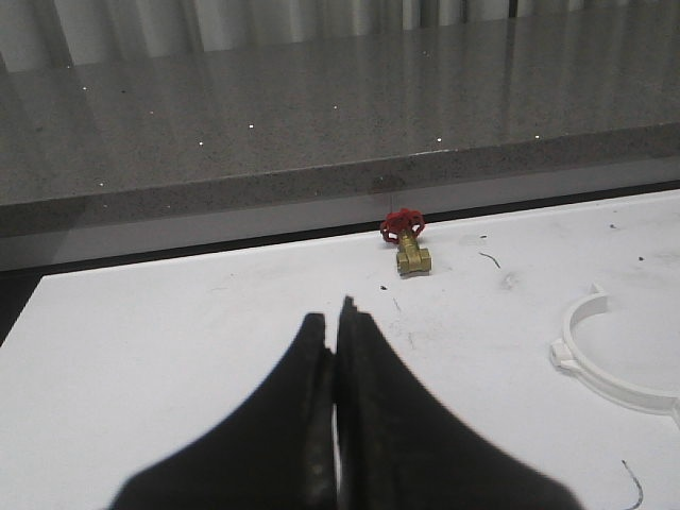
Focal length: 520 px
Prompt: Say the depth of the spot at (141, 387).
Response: 45.9 cm

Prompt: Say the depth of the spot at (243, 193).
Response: 59.7 cm

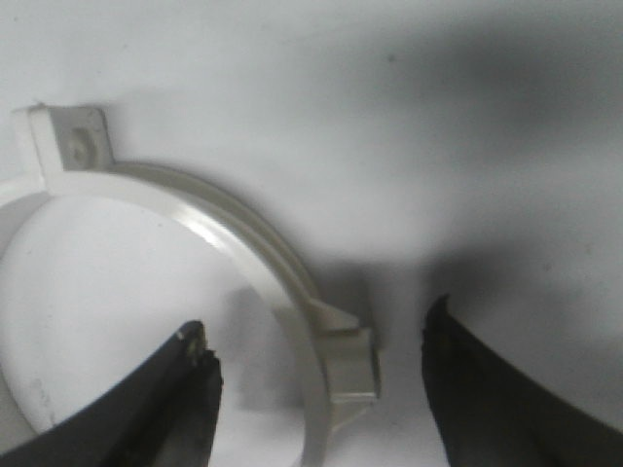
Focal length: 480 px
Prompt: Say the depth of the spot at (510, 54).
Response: 11.2 cm

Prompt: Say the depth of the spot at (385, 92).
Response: 11.9 cm

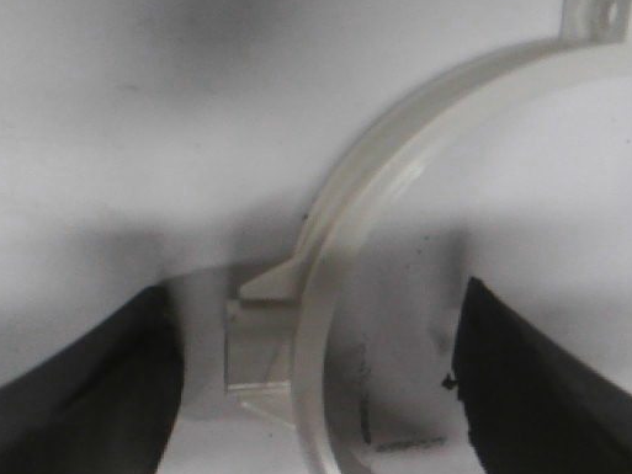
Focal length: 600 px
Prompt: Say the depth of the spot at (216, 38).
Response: 10.8 cm

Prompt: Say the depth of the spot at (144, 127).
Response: 11.1 cm

